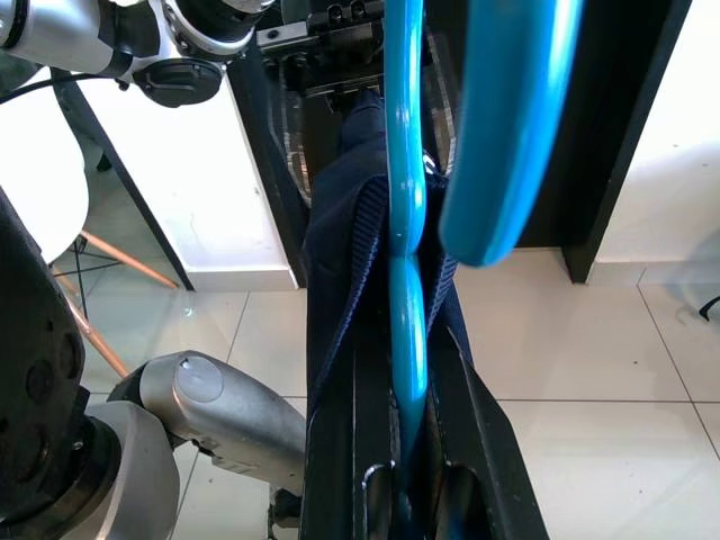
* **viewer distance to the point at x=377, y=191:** 8 centimeters
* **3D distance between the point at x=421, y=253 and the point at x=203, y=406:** 35 centimeters
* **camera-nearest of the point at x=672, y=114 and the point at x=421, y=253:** the point at x=421, y=253
